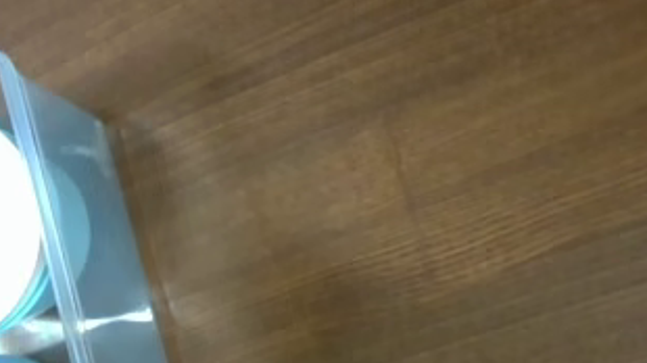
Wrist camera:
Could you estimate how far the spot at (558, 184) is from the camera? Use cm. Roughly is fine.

35 cm

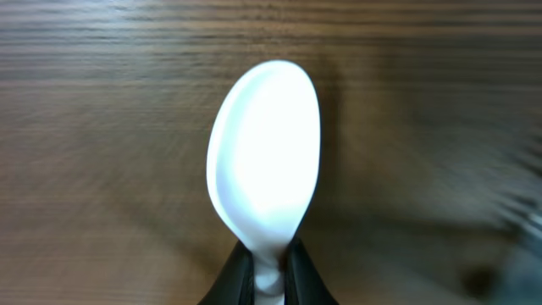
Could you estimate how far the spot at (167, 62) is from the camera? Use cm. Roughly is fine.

8 cm

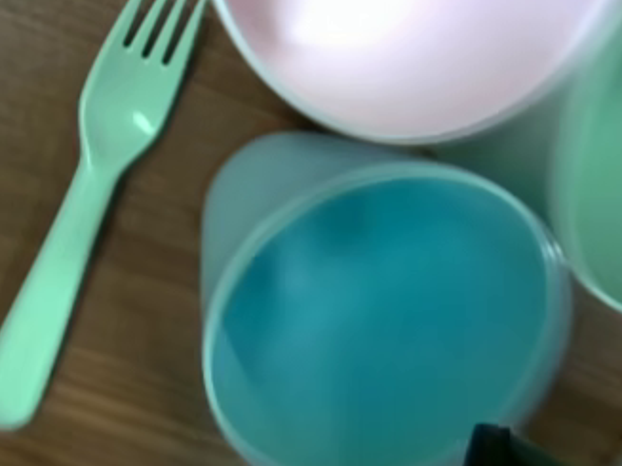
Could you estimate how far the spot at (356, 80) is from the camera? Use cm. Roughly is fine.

17 cm

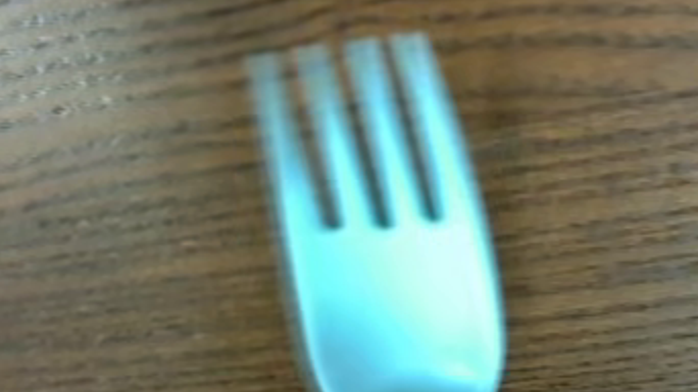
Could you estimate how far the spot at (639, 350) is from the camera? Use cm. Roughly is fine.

9 cm

